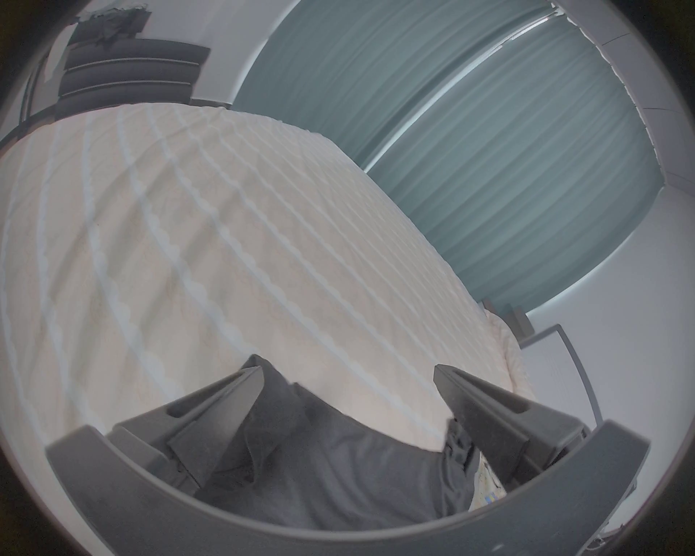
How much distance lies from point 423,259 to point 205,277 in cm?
73.8

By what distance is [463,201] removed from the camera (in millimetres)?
1110

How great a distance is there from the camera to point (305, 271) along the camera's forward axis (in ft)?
0.904

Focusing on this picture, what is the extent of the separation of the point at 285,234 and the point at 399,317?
10.47 inches

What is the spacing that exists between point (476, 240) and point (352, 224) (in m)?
1.188

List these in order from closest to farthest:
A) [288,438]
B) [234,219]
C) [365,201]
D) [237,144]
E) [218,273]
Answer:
[288,438] → [218,273] → [234,219] → [237,144] → [365,201]

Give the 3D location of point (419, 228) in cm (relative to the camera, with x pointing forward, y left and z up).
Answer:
(131.8, -53.6, 36.8)

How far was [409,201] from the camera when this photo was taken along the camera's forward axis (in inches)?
49.34

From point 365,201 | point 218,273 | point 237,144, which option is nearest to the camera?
point 218,273

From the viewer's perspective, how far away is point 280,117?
1229 mm

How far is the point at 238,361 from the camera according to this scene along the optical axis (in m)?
0.152

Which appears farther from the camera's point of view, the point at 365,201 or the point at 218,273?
the point at 365,201

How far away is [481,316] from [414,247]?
0.660 metres

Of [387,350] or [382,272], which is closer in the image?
[387,350]

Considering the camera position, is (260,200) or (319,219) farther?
(319,219)

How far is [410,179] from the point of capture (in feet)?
3.858

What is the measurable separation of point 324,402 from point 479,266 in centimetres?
153.1

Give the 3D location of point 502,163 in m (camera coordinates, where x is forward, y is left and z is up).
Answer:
(0.882, -1.018, 0.745)

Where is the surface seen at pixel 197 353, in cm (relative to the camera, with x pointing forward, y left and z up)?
(13.1, 13.2, -6.6)

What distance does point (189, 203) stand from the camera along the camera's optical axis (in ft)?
0.643

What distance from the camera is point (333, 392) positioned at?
7.69 inches

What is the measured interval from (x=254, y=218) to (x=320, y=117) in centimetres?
143.8

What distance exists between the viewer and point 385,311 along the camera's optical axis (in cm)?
35.2
